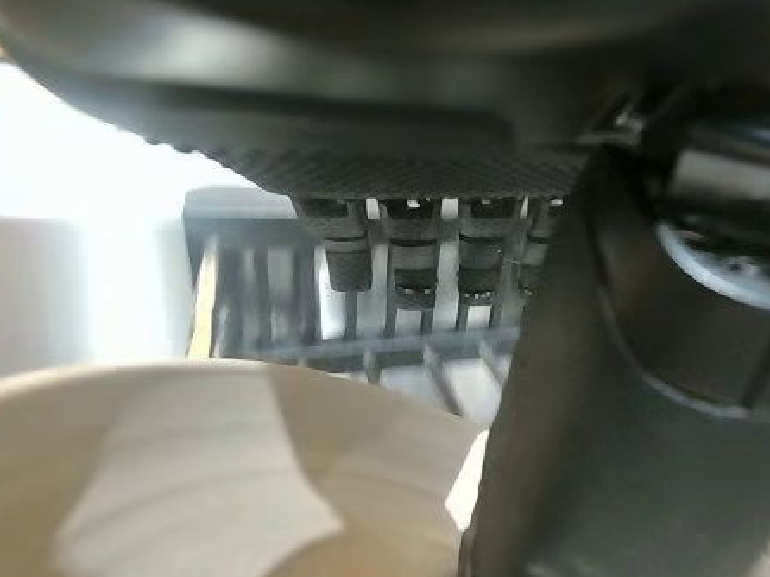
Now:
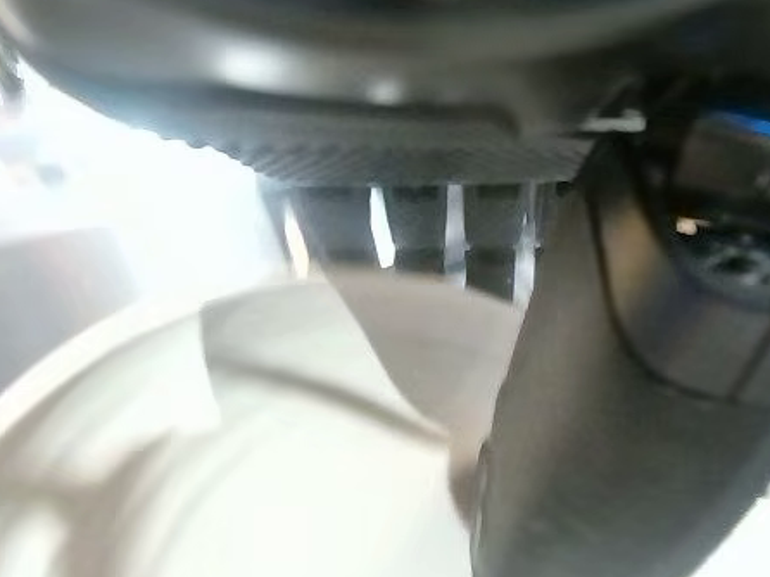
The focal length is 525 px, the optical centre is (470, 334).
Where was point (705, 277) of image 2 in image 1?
on the gripper
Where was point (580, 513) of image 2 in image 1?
on the gripper
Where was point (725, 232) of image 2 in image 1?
on the gripper
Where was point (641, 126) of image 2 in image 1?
on the gripper
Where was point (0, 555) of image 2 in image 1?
out of view
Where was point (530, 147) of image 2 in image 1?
on the gripper
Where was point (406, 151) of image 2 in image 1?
on the gripper
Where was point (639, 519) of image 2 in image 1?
on the gripper
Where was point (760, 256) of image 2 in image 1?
on the gripper
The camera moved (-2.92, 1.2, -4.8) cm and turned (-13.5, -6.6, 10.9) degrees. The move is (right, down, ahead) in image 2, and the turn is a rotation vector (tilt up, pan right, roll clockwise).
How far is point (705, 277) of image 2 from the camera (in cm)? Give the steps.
In image 1: it moves with the camera, so can't triangulate
Depth by eye ≈ 4.4 cm
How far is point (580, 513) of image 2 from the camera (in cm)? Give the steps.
In image 1: it moves with the camera, so can't triangulate
Depth by eye ≈ 6.5 cm
